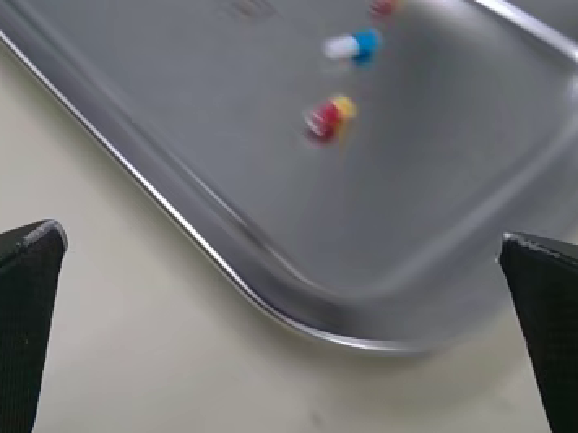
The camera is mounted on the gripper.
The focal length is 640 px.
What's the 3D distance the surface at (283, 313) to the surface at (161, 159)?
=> Around 6.0 cm, point to point.
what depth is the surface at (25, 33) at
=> It's about 20.8 cm away.
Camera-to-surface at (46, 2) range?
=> About 25.3 cm.
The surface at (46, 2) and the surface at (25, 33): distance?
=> 5.4 cm or so.
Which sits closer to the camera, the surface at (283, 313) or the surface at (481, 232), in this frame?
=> The surface at (283, 313) is nearer.
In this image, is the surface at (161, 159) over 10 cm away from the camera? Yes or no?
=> Yes.
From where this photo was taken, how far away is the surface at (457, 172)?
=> Roughly 22.3 cm from the viewpoint.
